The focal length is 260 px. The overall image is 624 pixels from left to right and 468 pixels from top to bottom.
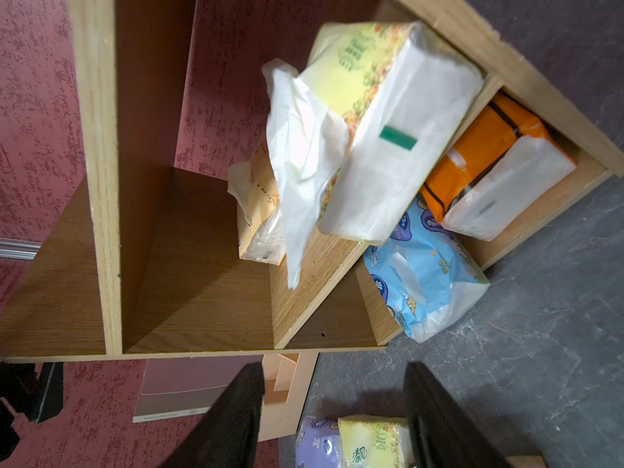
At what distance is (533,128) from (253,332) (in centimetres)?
30.5

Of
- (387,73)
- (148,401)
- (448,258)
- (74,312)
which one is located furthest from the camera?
(148,401)

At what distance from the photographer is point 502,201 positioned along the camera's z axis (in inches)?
7.95

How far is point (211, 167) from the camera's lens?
0.606 m

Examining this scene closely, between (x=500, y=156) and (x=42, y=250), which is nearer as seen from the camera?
(x=500, y=156)

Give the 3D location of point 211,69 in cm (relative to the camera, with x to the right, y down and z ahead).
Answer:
(-16.9, -26.0, 45.3)

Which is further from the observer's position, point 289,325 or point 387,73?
point 289,325

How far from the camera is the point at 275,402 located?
0.540 metres

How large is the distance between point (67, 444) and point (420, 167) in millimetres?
833

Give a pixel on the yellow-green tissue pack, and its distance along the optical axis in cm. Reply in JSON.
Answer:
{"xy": [374, 443], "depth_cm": 30.3}

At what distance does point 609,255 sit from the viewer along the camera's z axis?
7.28 inches

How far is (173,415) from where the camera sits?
537mm

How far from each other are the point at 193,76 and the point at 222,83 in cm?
4.7

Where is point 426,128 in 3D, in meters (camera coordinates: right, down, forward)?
(0.056, -0.048, 0.122)

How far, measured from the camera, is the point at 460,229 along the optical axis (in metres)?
0.220

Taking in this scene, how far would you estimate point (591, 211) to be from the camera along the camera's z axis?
0.197 metres

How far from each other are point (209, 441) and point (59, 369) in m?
0.288

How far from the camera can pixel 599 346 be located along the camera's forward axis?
184 mm
